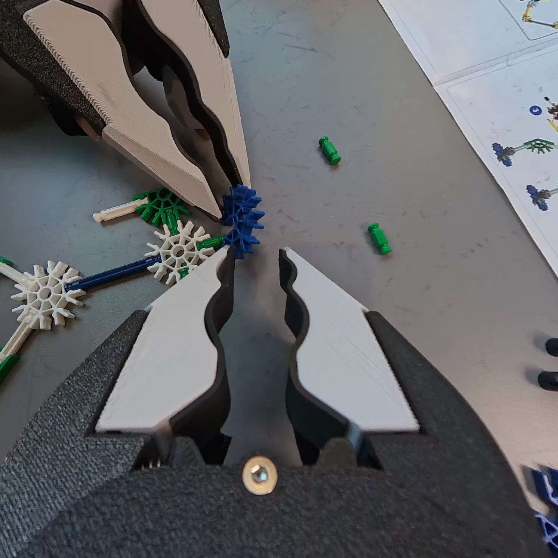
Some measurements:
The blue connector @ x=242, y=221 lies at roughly 15 centimetres from the camera.
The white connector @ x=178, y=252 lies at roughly 17 centimetres from the camera.
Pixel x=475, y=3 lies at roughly 21 centimetres from the camera.
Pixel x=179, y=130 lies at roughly 19 centimetres from the camera.
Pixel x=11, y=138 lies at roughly 19 centimetres from the camera.
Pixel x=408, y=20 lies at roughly 21 centimetres from the camera.
